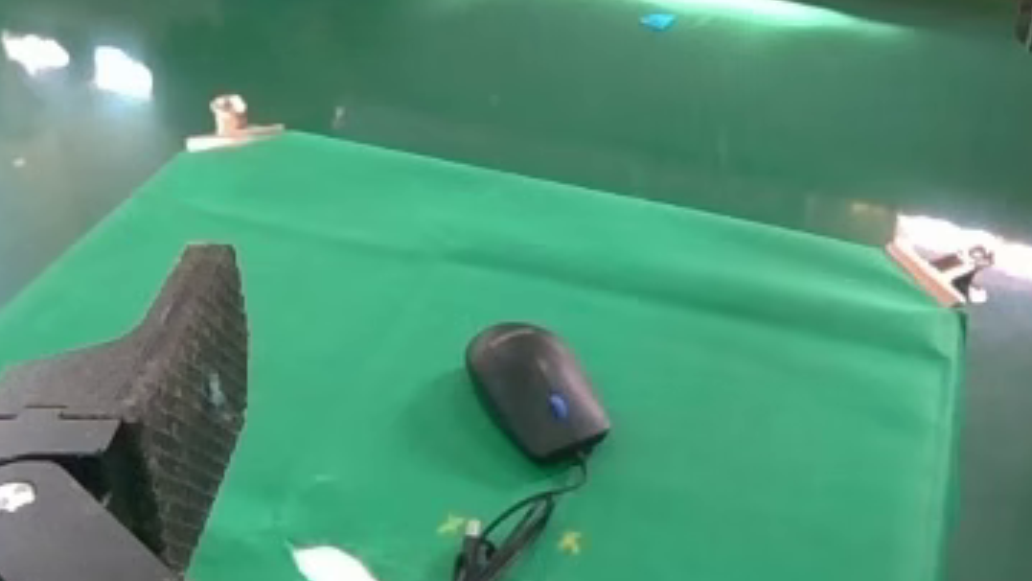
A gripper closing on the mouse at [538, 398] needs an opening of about 0.065m.
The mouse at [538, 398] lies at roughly 0.787m from the camera.
